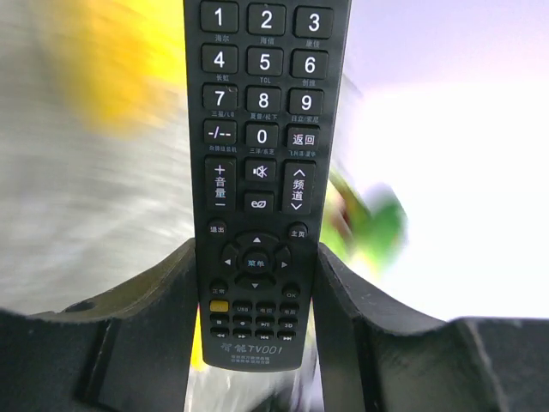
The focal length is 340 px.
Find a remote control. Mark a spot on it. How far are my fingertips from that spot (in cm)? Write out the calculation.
Where the fingertips would meet: pixel (259, 248), depth ≈ 14.9 cm
Remote control: pixel (266, 60), depth ≈ 9.9 cm
Ahead = object depth - fingertip depth = 9.9 - 14.9 = -5.0 cm
Right of the fingertips ≈ 0.4 cm
Down from the fingertips ≈ -6.1 cm
Straight-line distance = √(ahead² + right² + down²) = √((-5.0)² + 0.4² + (-6.1)²) = 7.9 cm
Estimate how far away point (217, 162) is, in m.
0.111
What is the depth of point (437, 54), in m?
0.679
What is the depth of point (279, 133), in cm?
10.9
